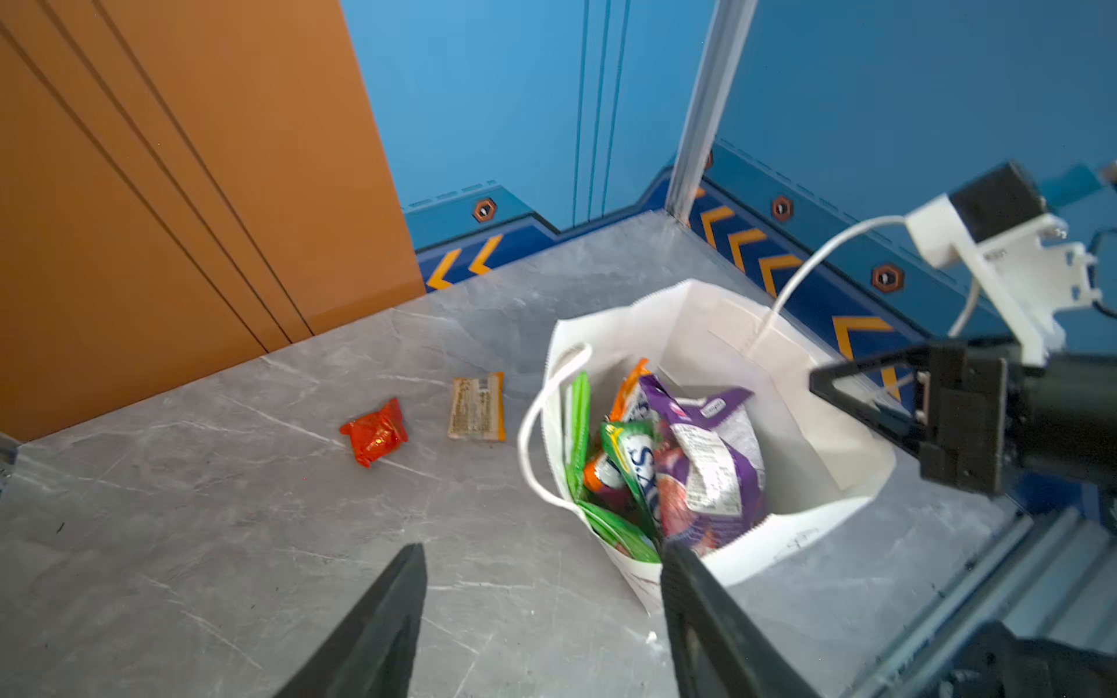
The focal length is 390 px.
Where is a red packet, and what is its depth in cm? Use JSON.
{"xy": [374, 431], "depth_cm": 51.9}
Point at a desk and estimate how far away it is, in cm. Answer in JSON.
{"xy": [181, 545], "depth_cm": 46.4}
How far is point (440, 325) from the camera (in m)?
0.673
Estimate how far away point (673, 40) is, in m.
0.652
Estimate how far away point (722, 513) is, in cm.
26.6
